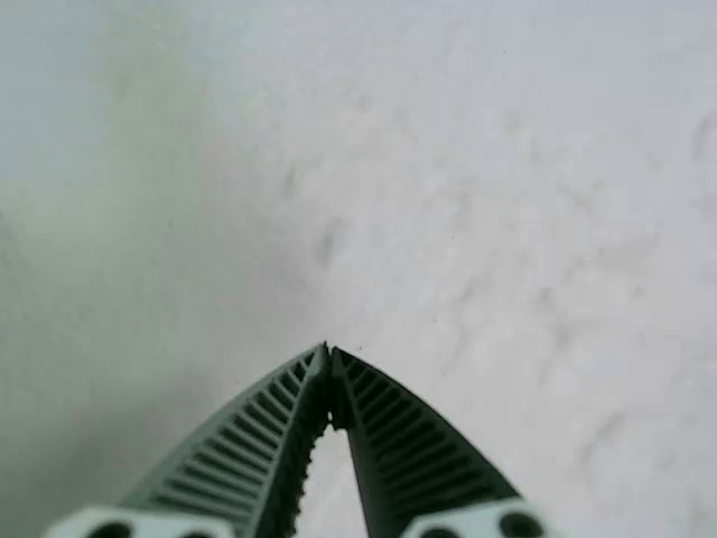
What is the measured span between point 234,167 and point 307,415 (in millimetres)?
89

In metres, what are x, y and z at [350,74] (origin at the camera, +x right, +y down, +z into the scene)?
(0.001, -0.061, 0.166)

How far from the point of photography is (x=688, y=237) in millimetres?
157

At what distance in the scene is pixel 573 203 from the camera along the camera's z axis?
0.159 meters

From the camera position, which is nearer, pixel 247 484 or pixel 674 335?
pixel 247 484

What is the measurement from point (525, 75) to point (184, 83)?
0.111 meters

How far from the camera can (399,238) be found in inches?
6.27

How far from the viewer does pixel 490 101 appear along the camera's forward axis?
0.537ft

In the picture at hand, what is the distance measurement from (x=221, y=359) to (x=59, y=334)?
0.168 ft

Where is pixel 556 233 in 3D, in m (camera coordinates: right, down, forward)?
(0.065, -0.009, 0.158)

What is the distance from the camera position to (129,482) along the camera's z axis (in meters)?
0.153

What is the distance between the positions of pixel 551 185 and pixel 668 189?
0.036 m

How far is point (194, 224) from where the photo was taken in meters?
0.161

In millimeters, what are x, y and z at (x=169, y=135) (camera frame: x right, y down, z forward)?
(-57, -41, 165)

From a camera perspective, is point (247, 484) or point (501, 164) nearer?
point (247, 484)

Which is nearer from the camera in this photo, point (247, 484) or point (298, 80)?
point (247, 484)

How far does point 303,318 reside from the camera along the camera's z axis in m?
0.157

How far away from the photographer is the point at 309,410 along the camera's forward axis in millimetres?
108

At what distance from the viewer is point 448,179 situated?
16.1 cm

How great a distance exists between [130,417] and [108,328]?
0.028m

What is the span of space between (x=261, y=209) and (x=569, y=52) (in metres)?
0.111
